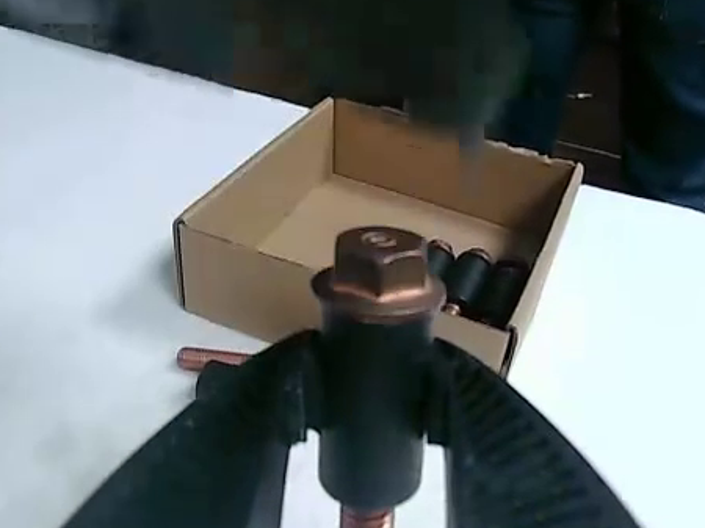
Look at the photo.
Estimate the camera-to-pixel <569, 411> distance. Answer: about 0.309 m
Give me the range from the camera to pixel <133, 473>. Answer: about 0.096 m
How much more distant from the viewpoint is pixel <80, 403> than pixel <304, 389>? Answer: about 0.162 m
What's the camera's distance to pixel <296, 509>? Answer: about 0.260 m
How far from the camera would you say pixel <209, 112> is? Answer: about 0.528 m
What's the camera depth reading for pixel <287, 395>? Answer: about 0.118 m
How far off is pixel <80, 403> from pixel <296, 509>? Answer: about 0.097 m
